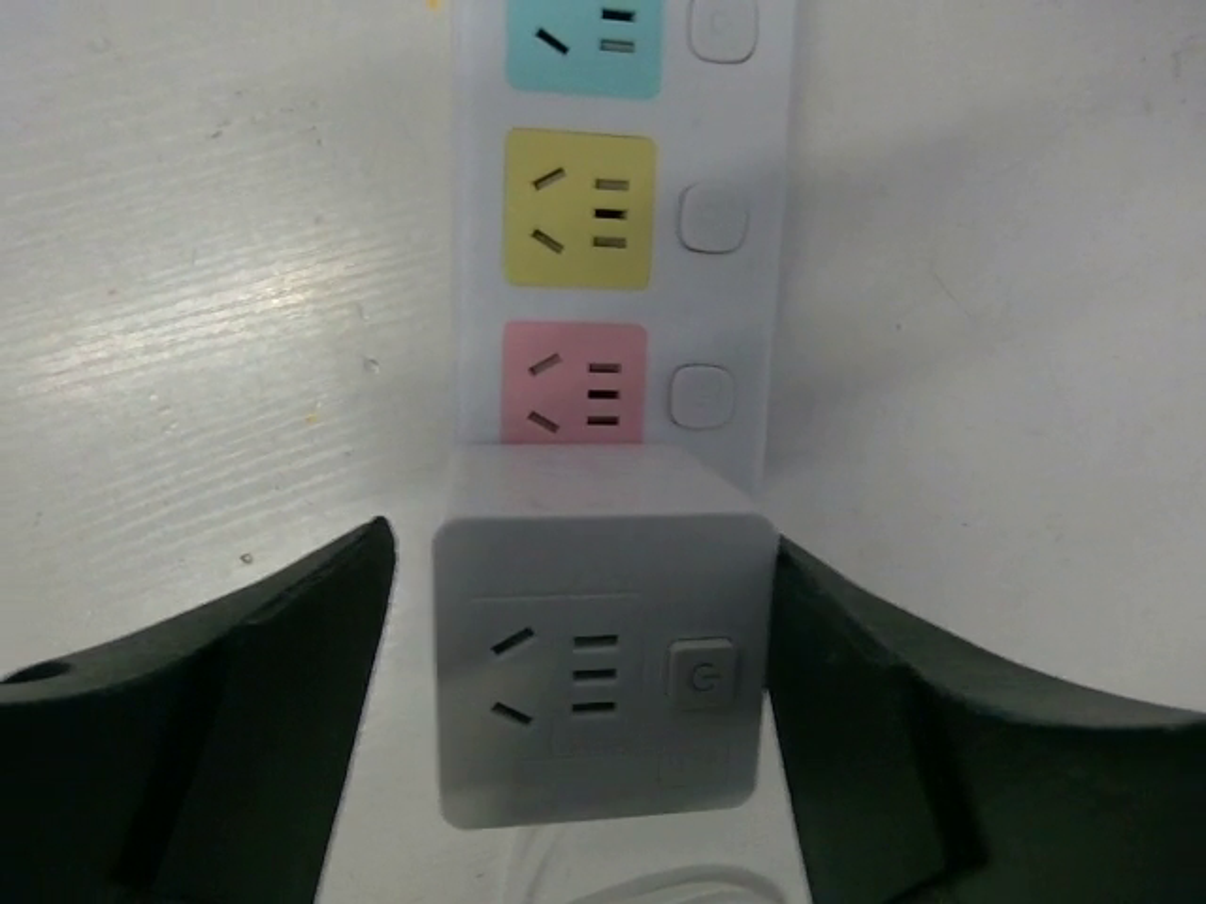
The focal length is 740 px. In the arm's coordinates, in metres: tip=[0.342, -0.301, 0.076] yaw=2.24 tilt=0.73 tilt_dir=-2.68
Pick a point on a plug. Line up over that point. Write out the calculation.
Plug: pixel (605, 573)
Where the gripper would land: (571, 544)
Error right in the image ≈ 0.003 m
Error up in the image ≈ 0.002 m
Image right, in the arm's axes = (cos(yaw), sin(yaw)) = (cos(2.24), sin(2.24)) = (-0.620, 0.784)
Image up, in the arm's axes = (-sin(yaw), cos(yaw)) = (-0.784, -0.620)
Move = error right · image right + error up · image up = 0.003 · (-0.620, 0.784) + 0.002 · (-0.784, -0.620) = (-0.003, 0.001) m
New position = tip + move = (0.342, -0.301) + (-0.003, 0.001) = (0.339, -0.300) m
Length of the move = √((-0.003)² + 0.001²) = 0.003 m
Already lined up (within 0.02 m)? 0.003 < 0.02, so yes
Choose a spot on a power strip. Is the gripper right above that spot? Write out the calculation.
Power strip: pixel (622, 123)
Where the gripper would land: (571, 544)
Error right in the image ≈ 0.015 m
Error up in the image ≈ 0.089 m
Image right, in the arm's axes = (cos(yaw), sin(yaw)) = (cos(2.24), sin(2.24)) = (-0.620, 0.784)
Image up, in the arm's axes = (-sin(yaw), cos(yaw)) = (-0.784, -0.620)
Move = error right · image right + error up · image up = 0.015 · (-0.620, 0.784) + 0.089 · (-0.784, -0.620) = (-0.079, -0.043) m
New position = tip + move = (0.342, -0.301) + (-0.079, -0.043) = (0.263, -0.344) m
Length of the move = √((-0.079)² + (-0.043)²) = 0.090 m
Lined up (within 0.02 m)? 0.090 ≥ 0.02, so no
